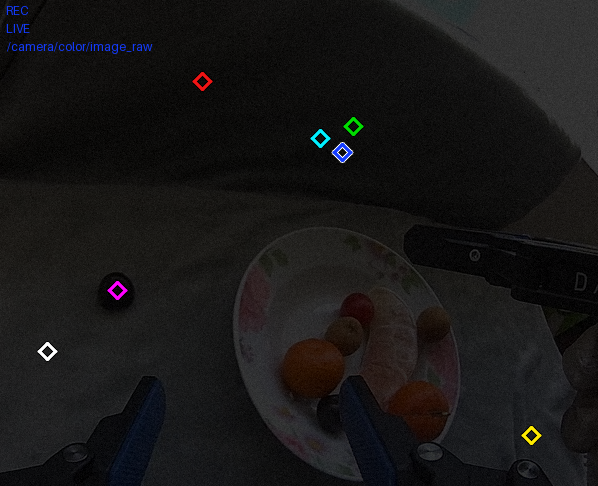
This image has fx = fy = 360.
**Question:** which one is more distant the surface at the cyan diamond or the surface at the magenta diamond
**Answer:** the surface at the cyan diamond

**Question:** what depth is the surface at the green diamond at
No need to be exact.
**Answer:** 30 cm

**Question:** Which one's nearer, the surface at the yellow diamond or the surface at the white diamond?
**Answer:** the surface at the white diamond

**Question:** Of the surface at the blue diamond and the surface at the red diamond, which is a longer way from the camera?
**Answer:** the surface at the blue diamond

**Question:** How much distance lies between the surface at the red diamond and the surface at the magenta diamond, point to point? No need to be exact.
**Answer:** 16 cm

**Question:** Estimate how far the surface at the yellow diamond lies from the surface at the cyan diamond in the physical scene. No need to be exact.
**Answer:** 36 cm

